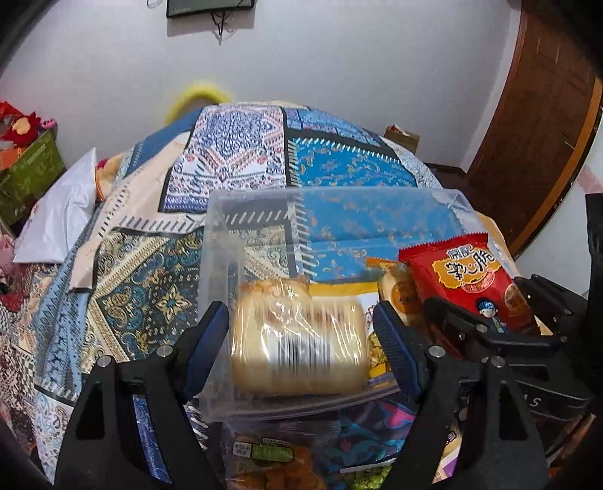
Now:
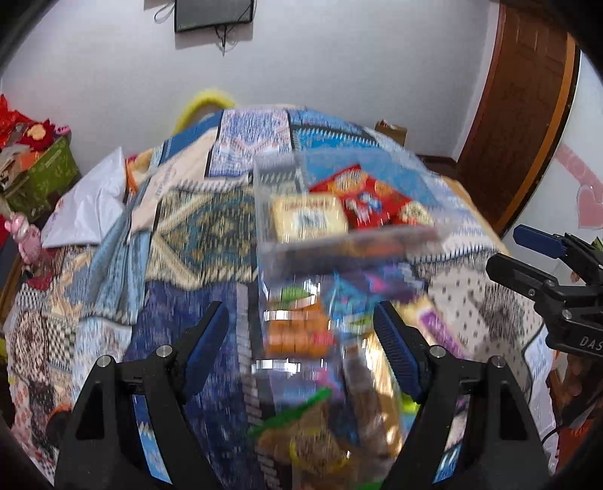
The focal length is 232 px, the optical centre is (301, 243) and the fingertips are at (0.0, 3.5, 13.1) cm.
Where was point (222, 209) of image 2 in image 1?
[176, 268]
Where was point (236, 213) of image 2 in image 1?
[193, 276]
